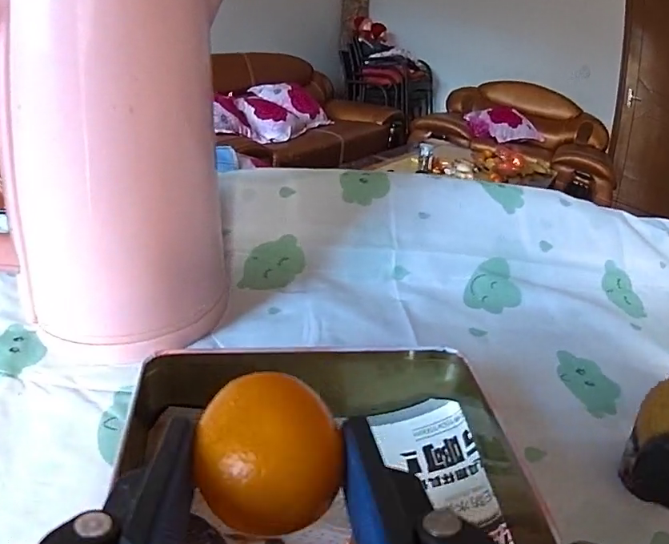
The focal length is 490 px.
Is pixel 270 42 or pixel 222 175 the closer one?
pixel 222 175

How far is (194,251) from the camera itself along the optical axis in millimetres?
281

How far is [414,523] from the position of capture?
0.08 metres

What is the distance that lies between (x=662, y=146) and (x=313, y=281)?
14.270ft

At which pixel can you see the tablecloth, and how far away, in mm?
[442,273], 389 mm

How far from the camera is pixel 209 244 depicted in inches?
11.57

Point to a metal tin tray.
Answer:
(330, 367)

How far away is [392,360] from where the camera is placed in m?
0.22

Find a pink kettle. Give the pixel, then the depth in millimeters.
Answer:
(114, 145), 228 millimeters

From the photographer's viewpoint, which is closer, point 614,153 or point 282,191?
point 282,191

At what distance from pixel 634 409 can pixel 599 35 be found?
168.29 inches

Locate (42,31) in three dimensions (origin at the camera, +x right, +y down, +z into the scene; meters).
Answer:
(-0.138, -0.123, 0.189)

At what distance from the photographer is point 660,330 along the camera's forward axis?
0.35m

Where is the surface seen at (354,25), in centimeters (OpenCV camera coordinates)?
(24.1, -221.4, 401.6)

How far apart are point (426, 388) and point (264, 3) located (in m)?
3.75

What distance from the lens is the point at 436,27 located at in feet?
13.03

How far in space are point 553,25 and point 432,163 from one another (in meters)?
2.68

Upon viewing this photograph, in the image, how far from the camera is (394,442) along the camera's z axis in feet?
0.75

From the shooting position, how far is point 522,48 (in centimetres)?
369.8

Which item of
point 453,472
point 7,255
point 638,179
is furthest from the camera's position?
point 638,179
